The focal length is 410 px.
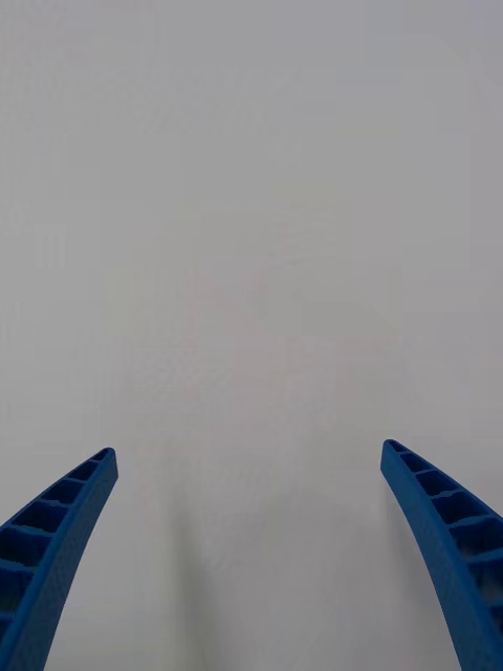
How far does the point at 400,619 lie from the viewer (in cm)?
18.5

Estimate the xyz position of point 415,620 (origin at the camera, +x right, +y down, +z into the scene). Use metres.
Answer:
(0.075, 0.128, 0.184)

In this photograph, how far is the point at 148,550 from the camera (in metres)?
0.20

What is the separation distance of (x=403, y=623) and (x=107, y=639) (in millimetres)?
144

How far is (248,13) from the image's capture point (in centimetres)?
20.0

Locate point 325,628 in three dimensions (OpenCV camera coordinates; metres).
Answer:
(0.035, 0.136, 0.189)

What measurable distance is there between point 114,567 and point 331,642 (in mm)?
109

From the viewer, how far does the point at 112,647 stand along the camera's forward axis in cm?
20.3

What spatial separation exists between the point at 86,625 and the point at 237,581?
0.270 feet

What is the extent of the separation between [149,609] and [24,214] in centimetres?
21.1

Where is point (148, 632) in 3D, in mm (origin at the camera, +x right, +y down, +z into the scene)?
(-50, 146, 200)

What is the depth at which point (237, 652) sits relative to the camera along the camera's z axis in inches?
7.62

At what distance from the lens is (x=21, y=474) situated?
0.21 meters

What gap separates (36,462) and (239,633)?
13.1 cm

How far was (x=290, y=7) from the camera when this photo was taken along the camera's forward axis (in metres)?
0.20

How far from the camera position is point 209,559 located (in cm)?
19.6

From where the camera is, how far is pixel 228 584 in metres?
0.20
